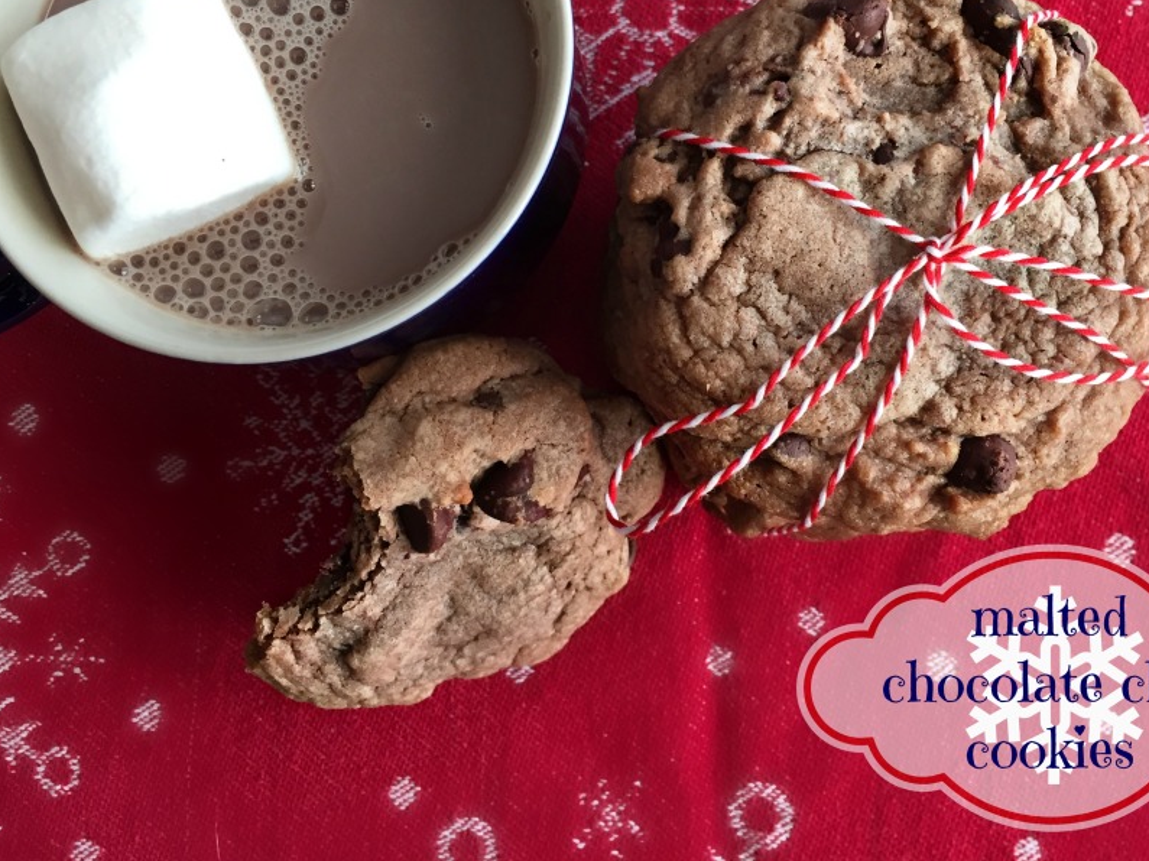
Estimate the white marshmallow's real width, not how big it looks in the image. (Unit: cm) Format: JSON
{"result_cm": 3.5}

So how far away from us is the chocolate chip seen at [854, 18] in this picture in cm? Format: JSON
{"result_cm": 26.2}

